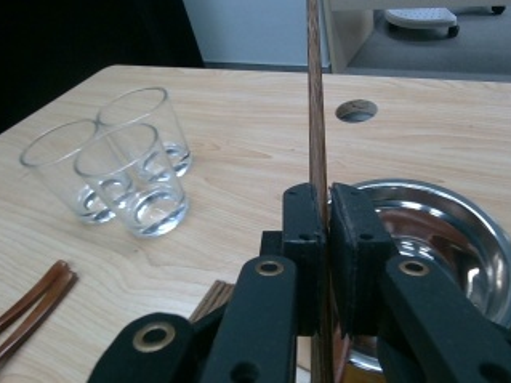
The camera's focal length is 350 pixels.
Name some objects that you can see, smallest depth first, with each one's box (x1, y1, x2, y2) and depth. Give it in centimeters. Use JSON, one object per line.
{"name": "clear drinking glass", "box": [74, 123, 187, 237], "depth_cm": 27.6}
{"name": "clear drinking glass", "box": [19, 120, 114, 224], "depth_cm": 33.5}
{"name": "clear drinking glass", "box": [96, 87, 192, 176], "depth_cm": 37.0}

